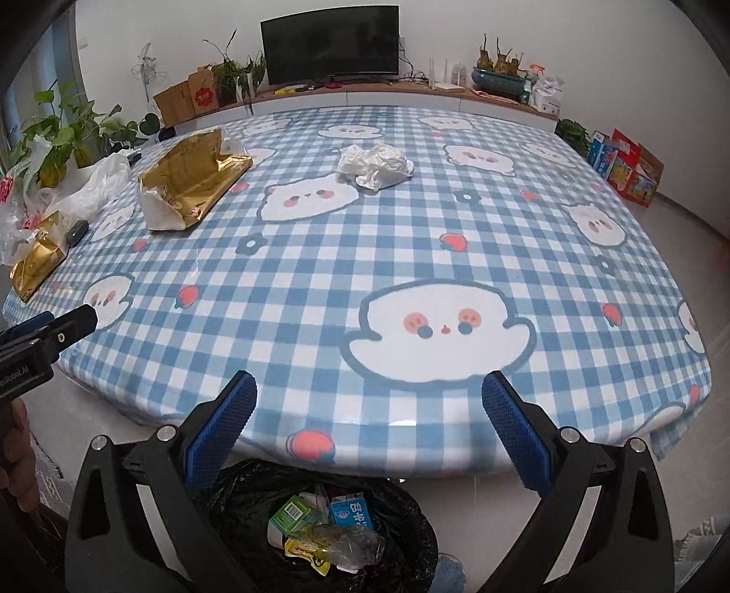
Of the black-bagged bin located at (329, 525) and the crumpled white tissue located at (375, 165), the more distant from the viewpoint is the black-bagged bin.
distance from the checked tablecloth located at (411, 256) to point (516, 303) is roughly 8.8 centimetres
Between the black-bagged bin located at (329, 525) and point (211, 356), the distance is 42.1 centimetres.
